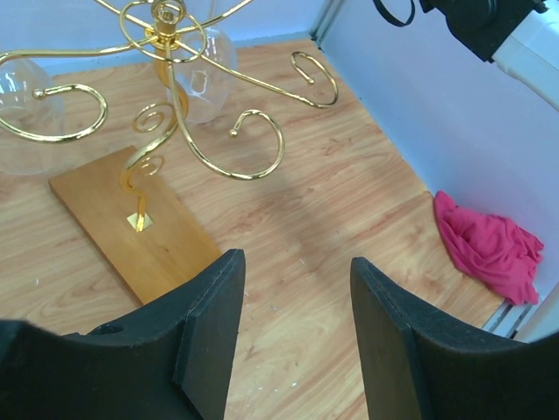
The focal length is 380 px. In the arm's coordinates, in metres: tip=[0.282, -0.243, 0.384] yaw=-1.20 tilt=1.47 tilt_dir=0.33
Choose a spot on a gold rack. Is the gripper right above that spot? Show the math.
Gold rack: at (163, 32)
Going straight down, the gripper lands at: (177, 392)
Gap right in the image: about -0.083 m
Gap up in the image: about 0.170 m
Image right, in the arm's axes = (cos(yaw), sin(yaw)) = (cos(-1.20), sin(-1.20)) = (0.362, -0.932)
Image up, in the arm's axes = (-sin(yaw), cos(yaw)) = (0.932, 0.362)
Move = gap right * image right + gap up * image up = -0.083 * (0.362, -0.932) + 0.170 * (0.932, 0.362) = (0.128, 0.139) m
Goal = tip + move = (0.282, -0.243) + (0.128, 0.139) = (0.410, -0.104) m
Distance to move = sqrt(0.128^2 + 0.139^2) = 0.189 m
Lined up (within 0.02 m)? 0.189 >= 0.02, so no
